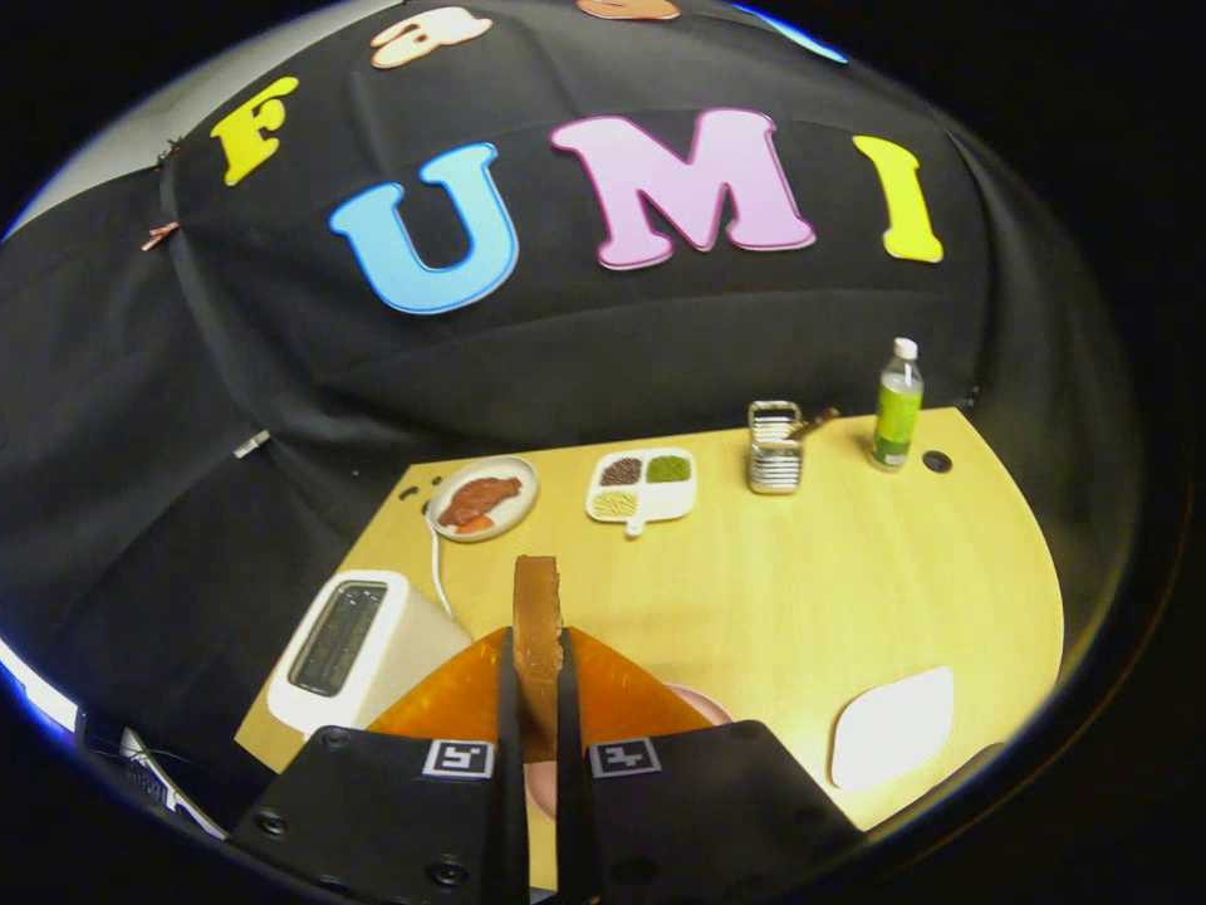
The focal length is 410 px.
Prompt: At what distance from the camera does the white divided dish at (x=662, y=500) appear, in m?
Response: Roughly 0.542 metres.

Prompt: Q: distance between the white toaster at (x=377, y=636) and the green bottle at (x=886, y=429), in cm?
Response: Roughly 65.4 centimetres.

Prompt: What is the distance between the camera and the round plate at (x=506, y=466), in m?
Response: Roughly 0.732 metres.

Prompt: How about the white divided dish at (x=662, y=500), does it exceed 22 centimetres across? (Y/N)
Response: N.

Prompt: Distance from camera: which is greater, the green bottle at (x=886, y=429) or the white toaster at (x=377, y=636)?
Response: The green bottle.

